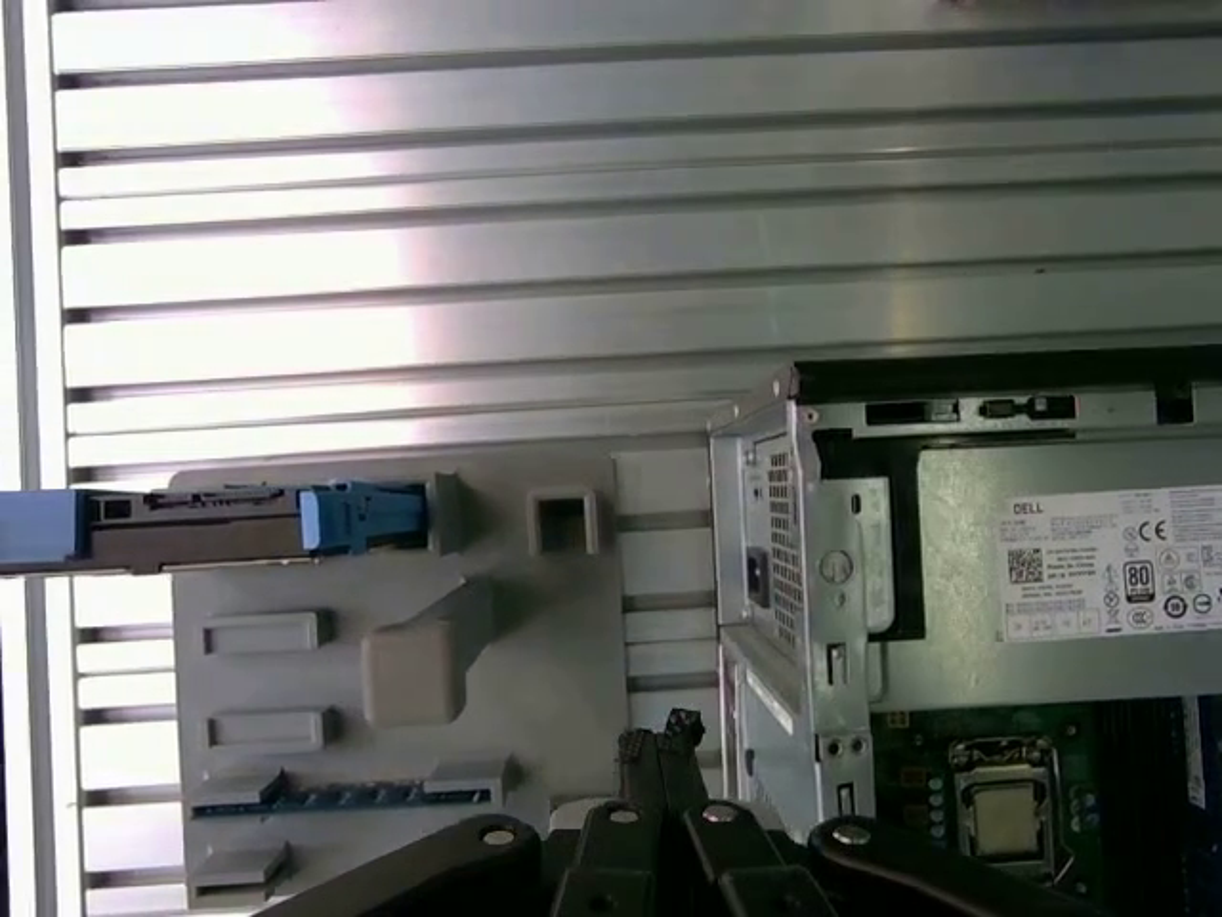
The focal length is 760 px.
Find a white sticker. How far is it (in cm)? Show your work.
Position in the image: (1121, 562)
Edges: (1108, 493), (1115, 635)
Span in the image = √((1115 - 1108)² + (635 - 493)²) = 142 px
Actual span ≈ 4.2 cm
Distance = focal length × actual span / span in the image = 760 × 4.2 / 142 = 22.5 cm
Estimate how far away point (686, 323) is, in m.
0.378
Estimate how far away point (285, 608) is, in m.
0.361
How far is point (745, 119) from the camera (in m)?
0.380
